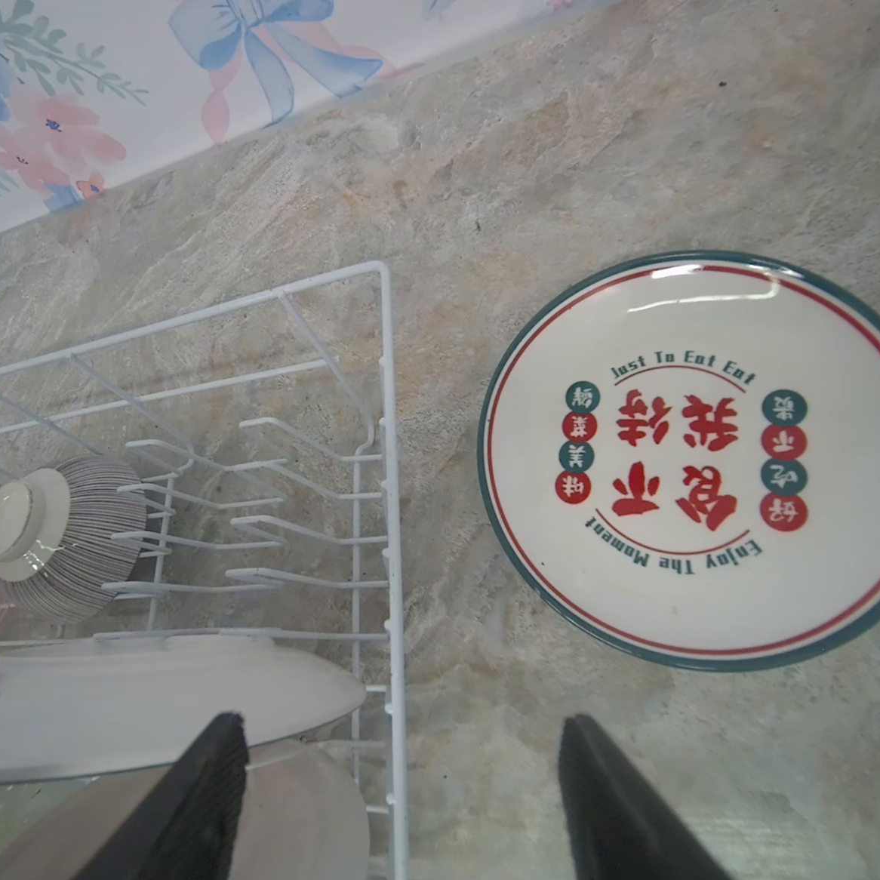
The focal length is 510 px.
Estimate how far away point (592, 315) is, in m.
0.29
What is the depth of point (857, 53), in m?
0.30
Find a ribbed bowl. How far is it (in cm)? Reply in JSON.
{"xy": [65, 595], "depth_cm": 32.3}
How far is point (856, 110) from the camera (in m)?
0.29
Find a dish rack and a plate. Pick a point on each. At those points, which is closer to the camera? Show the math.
Dish rack: pixel (266, 469), depth ≈ 36.6 cm
Plate: pixel (719, 457), depth ≈ 25.3 cm
Comparison: 25.3 < 36.6
Answer: plate
